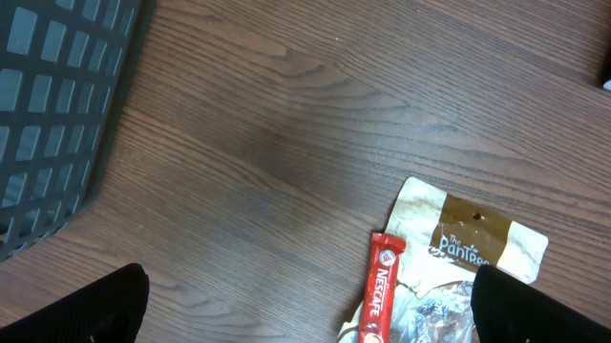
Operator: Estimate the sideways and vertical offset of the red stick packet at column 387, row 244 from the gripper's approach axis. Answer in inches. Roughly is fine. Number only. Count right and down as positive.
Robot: [3, 5]
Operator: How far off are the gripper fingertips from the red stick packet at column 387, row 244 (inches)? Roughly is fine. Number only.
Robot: 9
